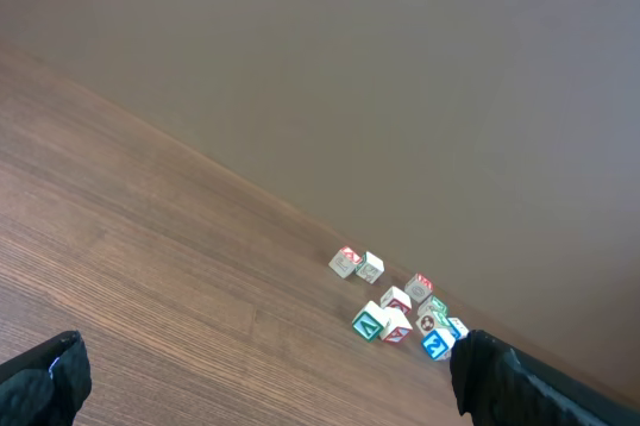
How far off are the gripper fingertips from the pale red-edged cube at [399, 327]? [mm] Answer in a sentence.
From the end effector fingertips to the pale red-edged cube at [399, 327] it is 405 millimetres.

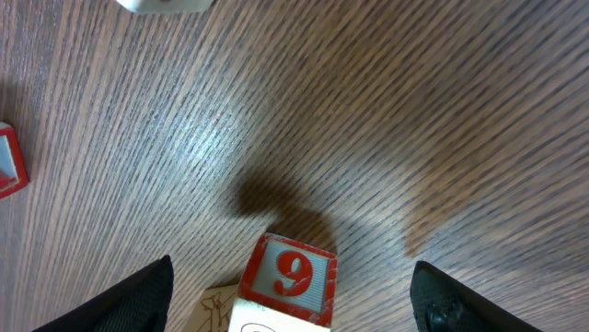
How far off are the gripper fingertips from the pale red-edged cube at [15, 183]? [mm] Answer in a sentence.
From the end effector fingertips to the pale red-edged cube at [15, 183] it is 121 millimetres.

